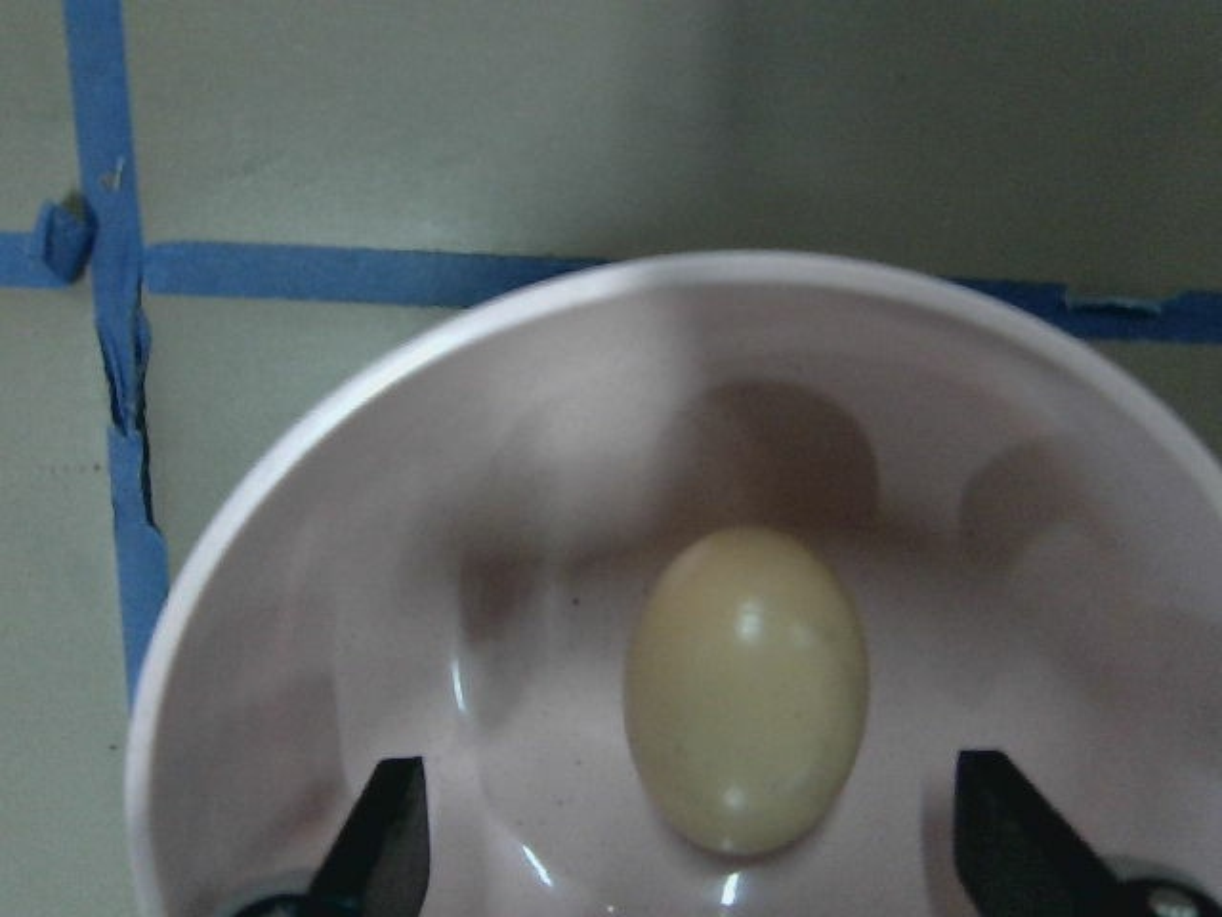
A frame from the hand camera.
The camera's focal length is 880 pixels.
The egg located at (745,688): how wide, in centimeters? 4.1 centimeters
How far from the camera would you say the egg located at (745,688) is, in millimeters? 145 millimeters
